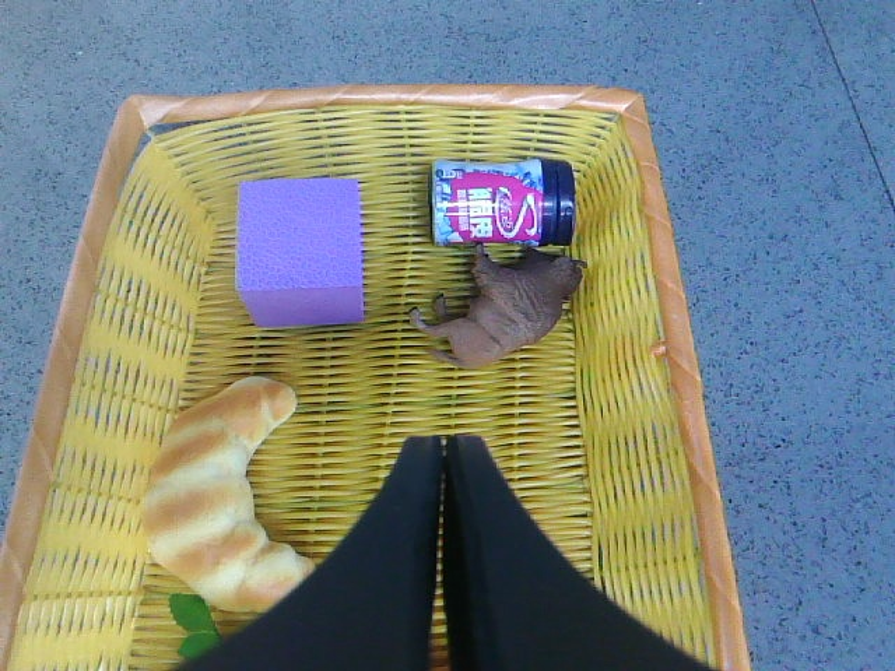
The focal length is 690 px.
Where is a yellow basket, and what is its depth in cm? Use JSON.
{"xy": [589, 418], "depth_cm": 36.1}
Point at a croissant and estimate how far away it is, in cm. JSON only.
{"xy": [206, 534], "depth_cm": 30.8}
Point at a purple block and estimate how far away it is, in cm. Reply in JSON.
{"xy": [299, 250], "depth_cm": 34.0}
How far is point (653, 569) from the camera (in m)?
0.306
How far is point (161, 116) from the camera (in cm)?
37.6
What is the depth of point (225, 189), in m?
0.402
